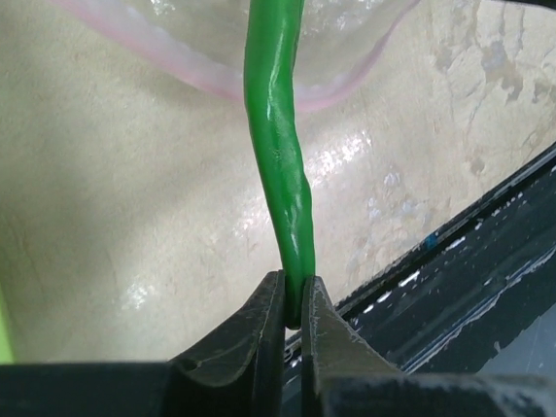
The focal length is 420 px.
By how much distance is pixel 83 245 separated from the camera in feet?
0.710

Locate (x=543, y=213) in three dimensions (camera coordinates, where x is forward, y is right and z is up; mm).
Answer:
(321, 216, -4)

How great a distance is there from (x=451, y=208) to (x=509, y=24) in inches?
5.38

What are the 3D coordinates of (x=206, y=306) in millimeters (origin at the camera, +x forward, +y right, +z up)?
(244, -40, -56)

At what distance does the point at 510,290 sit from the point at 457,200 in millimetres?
94

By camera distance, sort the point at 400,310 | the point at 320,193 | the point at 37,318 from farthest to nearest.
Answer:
1. the point at 400,310
2. the point at 320,193
3. the point at 37,318

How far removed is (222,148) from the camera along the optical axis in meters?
0.231

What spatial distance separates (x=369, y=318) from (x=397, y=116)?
13.6cm

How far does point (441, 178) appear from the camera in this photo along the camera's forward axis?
0.934ft

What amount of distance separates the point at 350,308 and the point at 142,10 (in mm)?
210

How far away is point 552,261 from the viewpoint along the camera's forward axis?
0.330 meters

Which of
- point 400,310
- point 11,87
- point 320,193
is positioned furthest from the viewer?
point 400,310

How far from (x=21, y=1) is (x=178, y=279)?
14.7 centimetres

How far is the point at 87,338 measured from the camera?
0.738 feet

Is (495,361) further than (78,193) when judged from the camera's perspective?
Yes

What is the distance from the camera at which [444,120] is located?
27.7cm

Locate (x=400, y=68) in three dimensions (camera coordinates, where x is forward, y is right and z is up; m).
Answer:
(0.259, 0.078, 0.088)

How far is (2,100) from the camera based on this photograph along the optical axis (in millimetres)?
195

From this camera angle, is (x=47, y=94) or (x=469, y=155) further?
(x=469, y=155)

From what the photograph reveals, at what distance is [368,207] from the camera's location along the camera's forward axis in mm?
269

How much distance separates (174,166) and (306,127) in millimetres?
77

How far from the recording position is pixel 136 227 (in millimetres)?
224
